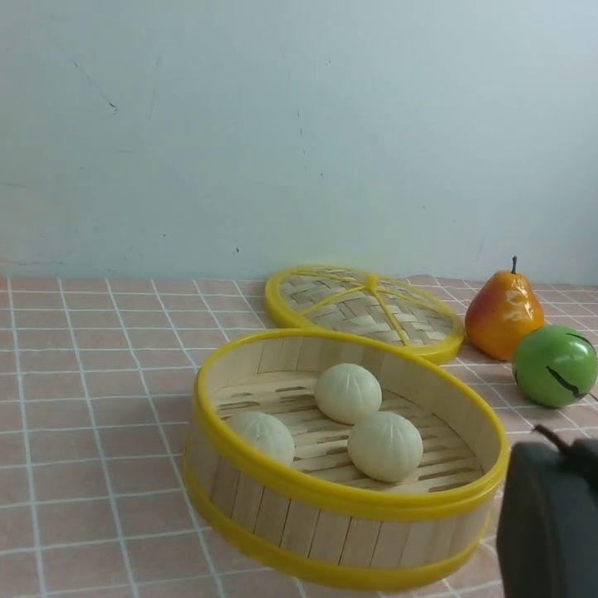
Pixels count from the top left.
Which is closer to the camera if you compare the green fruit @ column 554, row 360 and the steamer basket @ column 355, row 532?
Of the steamer basket @ column 355, row 532 and the green fruit @ column 554, row 360, the one nearer the lens is the steamer basket.
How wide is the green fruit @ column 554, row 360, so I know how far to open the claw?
The real width of the green fruit @ column 554, row 360 is roughly 0.076 m.
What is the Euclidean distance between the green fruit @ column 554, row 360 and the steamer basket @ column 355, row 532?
In the real scene, the green fruit @ column 554, row 360 and the steamer basket @ column 355, row 532 are separated by 0.331 m, point to point.
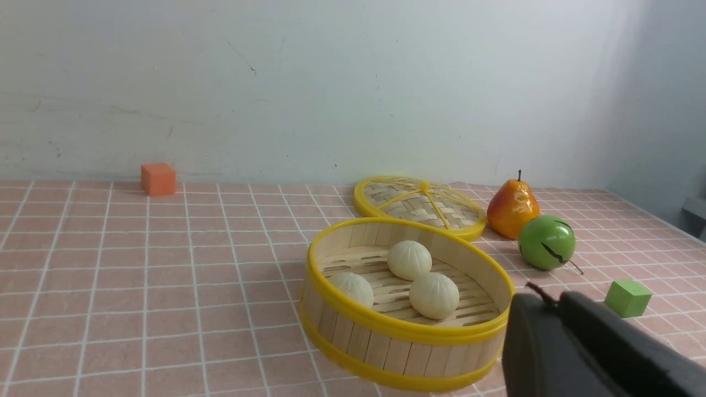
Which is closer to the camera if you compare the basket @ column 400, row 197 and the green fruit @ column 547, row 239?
Of the green fruit @ column 547, row 239 and the basket @ column 400, row 197, the one nearer the lens is the green fruit.
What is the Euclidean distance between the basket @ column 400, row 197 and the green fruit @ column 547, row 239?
In the real scene, the basket @ column 400, row 197 and the green fruit @ column 547, row 239 are separated by 0.248 m, point to point.
